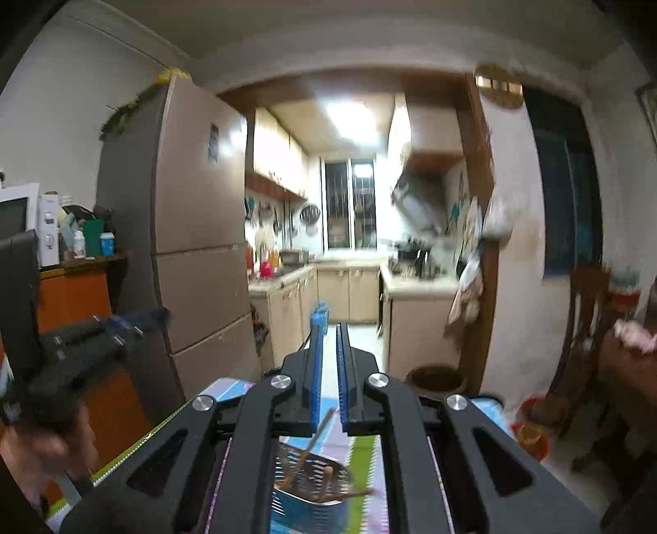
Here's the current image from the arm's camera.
Check if the spot at pixel (x=212, y=167) is closer to camera than the spot at pixel (x=295, y=389).
No

What's the distance from my viewpoint to the smooth tan refrigerator at (x=197, y=229)? I need it in centimetres. Spell it out.
Eighty-seven centimetres

how far apart the spot at pixel (x=396, y=247) and the smooth tan refrigerator at (x=197, y=229)
I need it in centimetres. Spell it out.
One hundred seventy-nine centimetres

the depth at the spot at pixel (x=284, y=308)? I need it in centimetres. Spell it out.
One hundred ninety-seven centimetres

What is the distance between the spot at pixel (x=212, y=167) and the spot at pixel (x=295, y=389), measured point to point? I need it in centimetres. Spell it out.
One hundred nine centimetres

Of the two, the spot at pixel (x=396, y=247) and the spot at pixel (x=322, y=293), which is closest to the camera?
The spot at pixel (x=396, y=247)

Farther one, the spot at pixel (x=226, y=371) or the spot at pixel (x=358, y=449)?
The spot at pixel (x=226, y=371)

Estimate the real-world distance between the spot at pixel (x=284, y=308) and the spot at pixel (x=226, y=371). I need it in centimetres. Spell it out.
Ninety-eight centimetres

